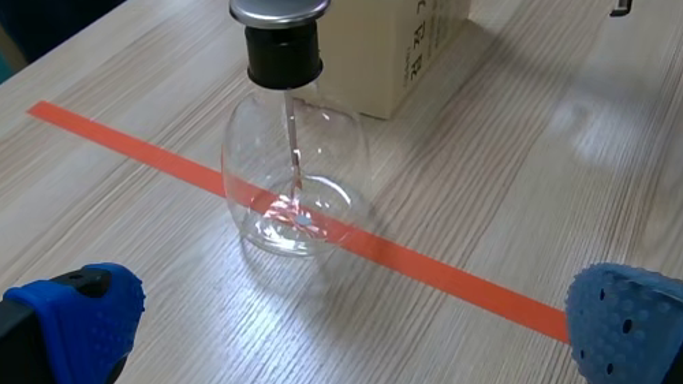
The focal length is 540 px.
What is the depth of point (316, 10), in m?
0.248
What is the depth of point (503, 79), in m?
0.452
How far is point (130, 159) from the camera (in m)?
0.429
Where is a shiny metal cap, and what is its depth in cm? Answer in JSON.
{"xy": [283, 0], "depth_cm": 25.3}
